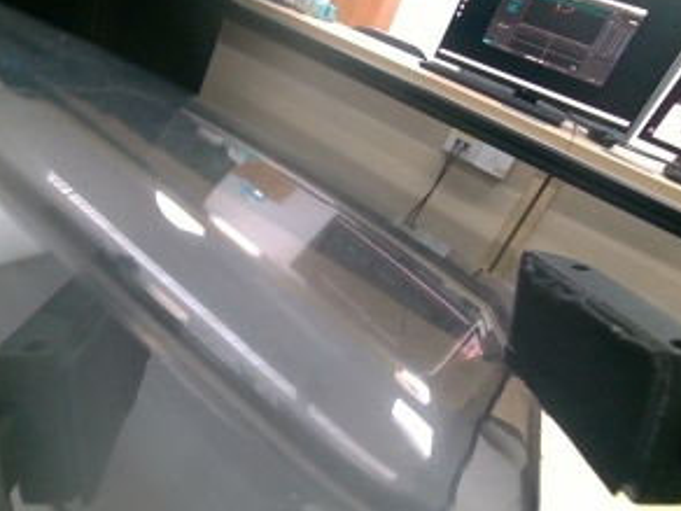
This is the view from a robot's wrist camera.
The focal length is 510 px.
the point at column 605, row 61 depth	1.473m.
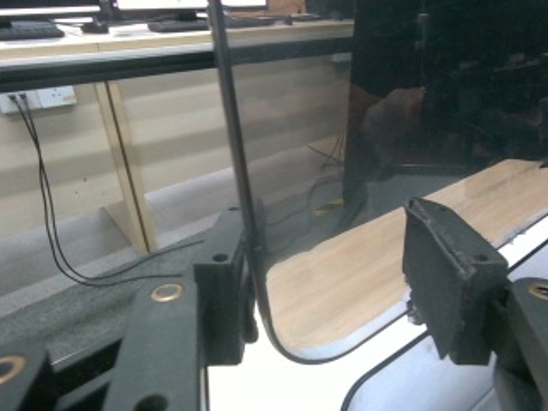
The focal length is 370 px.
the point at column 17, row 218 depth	1.107m.
